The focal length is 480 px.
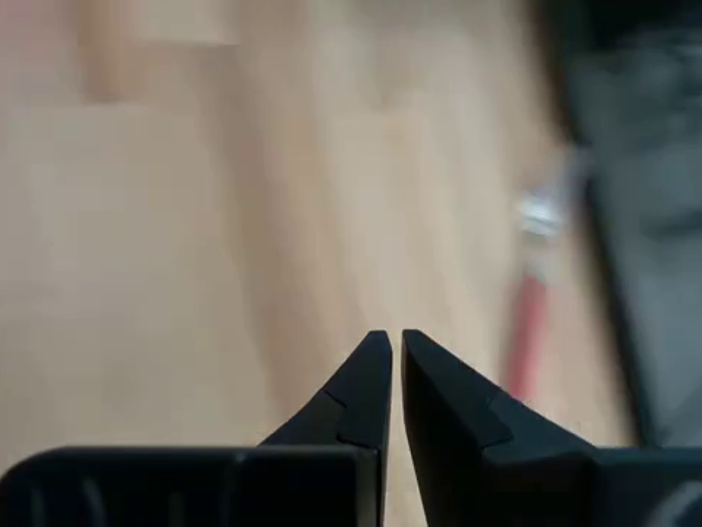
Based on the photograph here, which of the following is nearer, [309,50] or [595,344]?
[309,50]

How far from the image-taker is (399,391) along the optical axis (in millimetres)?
93

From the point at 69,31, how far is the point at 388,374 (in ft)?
0.580

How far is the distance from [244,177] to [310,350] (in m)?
0.081

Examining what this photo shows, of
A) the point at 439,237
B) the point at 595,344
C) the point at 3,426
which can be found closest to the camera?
the point at 3,426

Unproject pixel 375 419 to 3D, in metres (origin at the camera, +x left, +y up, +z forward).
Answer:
(-0.003, -0.021, 0.065)

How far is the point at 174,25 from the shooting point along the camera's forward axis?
7.78 inches

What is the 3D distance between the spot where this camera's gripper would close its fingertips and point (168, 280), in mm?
109

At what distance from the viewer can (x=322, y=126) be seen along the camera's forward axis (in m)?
0.235

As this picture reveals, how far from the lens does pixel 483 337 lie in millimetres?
283

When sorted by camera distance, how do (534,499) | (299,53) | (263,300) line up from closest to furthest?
(534,499), (263,300), (299,53)

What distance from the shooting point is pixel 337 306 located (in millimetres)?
225

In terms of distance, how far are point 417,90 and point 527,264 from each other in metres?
0.136

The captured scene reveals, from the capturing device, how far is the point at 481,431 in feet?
0.204

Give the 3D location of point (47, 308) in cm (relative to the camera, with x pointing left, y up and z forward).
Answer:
(10.1, -1.5, 15.7)

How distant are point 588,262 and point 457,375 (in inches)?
12.86

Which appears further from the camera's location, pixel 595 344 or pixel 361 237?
pixel 595 344

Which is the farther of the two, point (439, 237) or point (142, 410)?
point (439, 237)

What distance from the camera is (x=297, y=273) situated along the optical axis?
0.215 m

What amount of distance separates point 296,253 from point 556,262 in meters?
0.215

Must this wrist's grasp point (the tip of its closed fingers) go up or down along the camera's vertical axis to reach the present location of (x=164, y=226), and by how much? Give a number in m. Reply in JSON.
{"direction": "up", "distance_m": 0.034}

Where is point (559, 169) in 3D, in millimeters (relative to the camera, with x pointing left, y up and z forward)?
(-160, 72, 360)

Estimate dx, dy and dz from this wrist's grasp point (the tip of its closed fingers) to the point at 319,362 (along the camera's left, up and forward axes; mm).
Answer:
(26, -26, 106)

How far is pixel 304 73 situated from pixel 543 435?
21.3cm

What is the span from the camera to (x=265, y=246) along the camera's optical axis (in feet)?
0.681

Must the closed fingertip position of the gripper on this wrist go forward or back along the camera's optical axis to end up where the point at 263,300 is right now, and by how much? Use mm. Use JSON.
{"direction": "forward", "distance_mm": 95}

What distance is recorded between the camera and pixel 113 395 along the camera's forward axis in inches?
6.49
